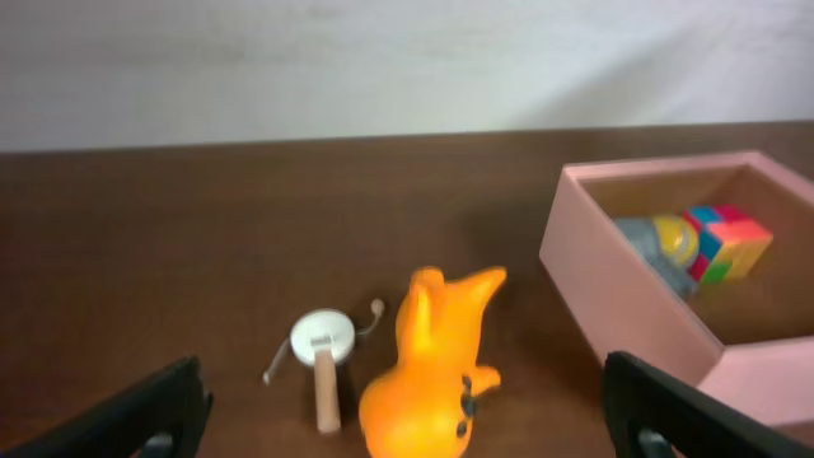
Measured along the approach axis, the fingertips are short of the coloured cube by 242 millimeters.
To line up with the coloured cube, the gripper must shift right.
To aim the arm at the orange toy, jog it 5 millimeters right and 117 millimeters down.
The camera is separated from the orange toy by 228 millimeters.
